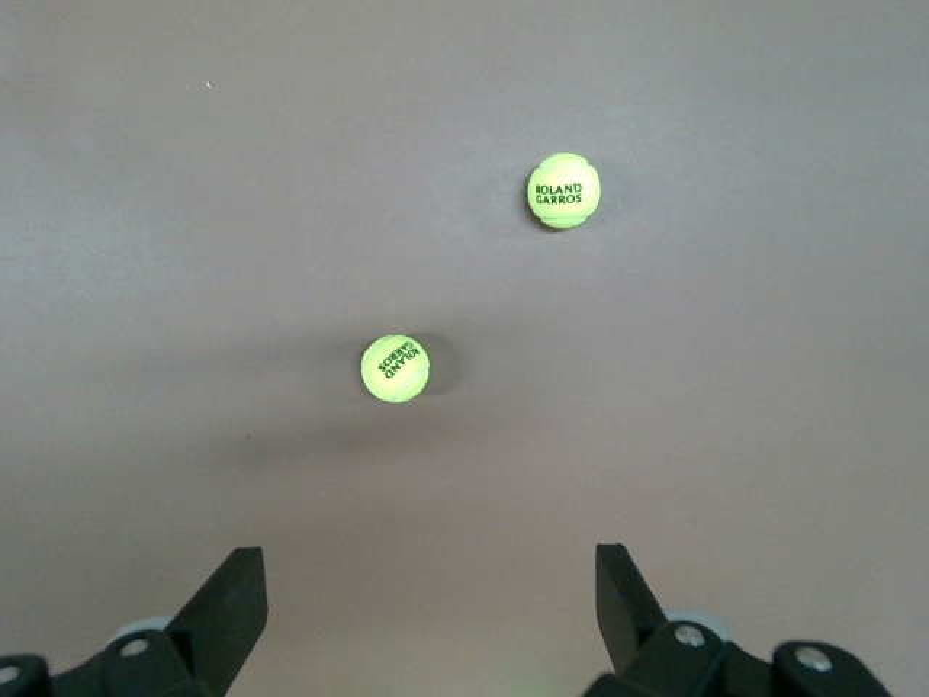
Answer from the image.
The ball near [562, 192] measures 0.065 m across.
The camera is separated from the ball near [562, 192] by 0.509 m.
